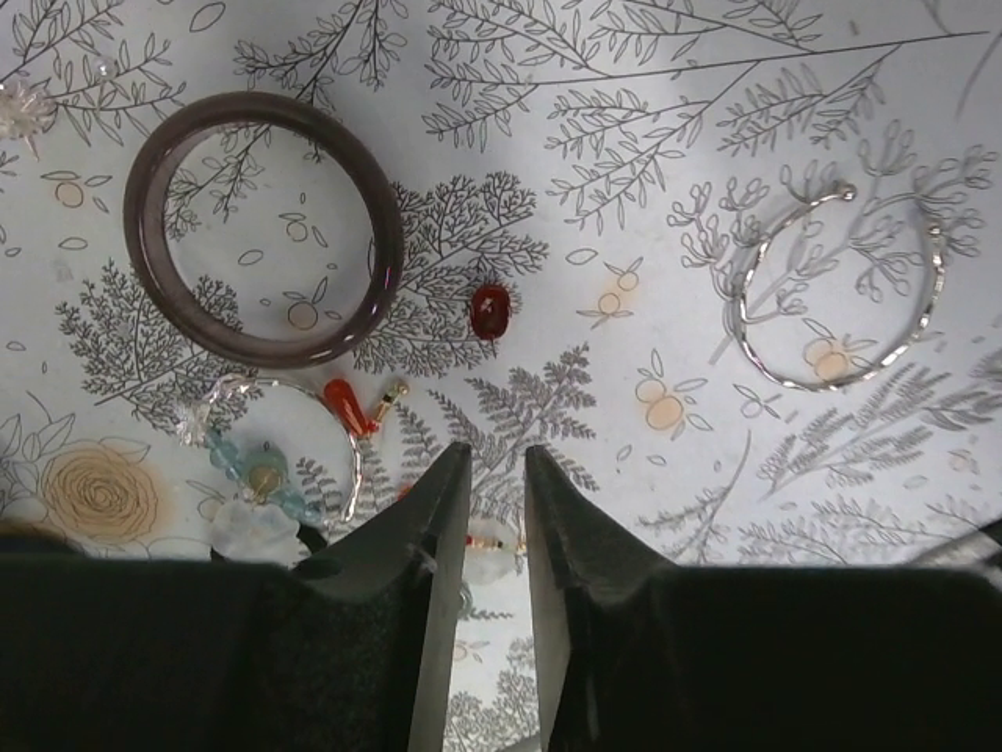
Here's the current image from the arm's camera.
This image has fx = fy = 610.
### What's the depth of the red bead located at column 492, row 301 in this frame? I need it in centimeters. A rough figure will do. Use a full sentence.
The range from the camera to the red bead located at column 492, row 301 is 18 centimeters.

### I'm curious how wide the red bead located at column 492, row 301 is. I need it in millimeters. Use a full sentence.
The breadth of the red bead located at column 492, row 301 is about 12 millimeters.

